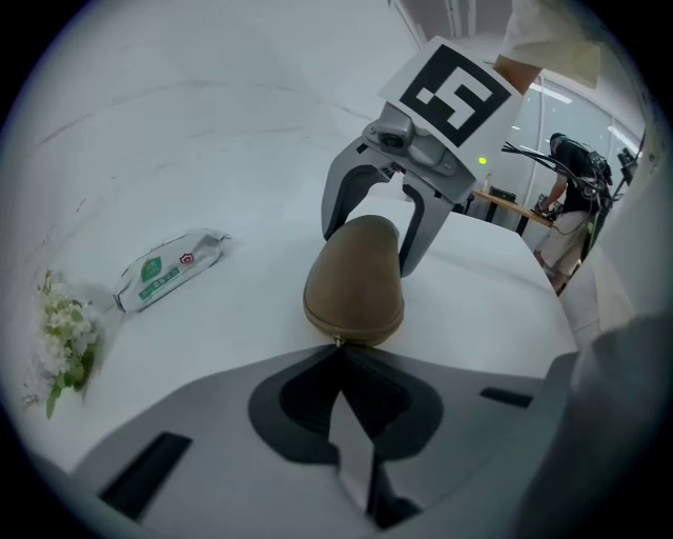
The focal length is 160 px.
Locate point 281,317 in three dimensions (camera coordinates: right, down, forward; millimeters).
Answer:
(-52, 43, 138)

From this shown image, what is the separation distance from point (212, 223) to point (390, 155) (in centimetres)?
32.3

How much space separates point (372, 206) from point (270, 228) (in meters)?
0.277

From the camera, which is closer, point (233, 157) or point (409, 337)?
point (409, 337)

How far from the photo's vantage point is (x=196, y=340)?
0.365ft

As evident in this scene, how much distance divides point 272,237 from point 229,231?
116 millimetres

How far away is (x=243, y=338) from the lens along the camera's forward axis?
0.389 feet

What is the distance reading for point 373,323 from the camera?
10.3 centimetres

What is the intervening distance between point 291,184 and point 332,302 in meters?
0.364

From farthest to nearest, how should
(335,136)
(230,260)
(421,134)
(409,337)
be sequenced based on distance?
(335,136), (230,260), (409,337), (421,134)

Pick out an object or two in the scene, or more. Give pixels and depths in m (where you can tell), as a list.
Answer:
- case (355, 279): 0.113 m
- green-and-white wipes packet (169, 271)

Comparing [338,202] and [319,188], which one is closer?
[338,202]

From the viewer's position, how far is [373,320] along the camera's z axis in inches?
4.09

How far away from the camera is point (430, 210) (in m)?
0.117

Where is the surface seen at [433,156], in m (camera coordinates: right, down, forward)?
(0.069, -0.083, 0.090)

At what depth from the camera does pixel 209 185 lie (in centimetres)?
22.5

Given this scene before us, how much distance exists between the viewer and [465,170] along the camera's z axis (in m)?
0.089

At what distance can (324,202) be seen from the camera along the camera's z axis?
0.159 meters
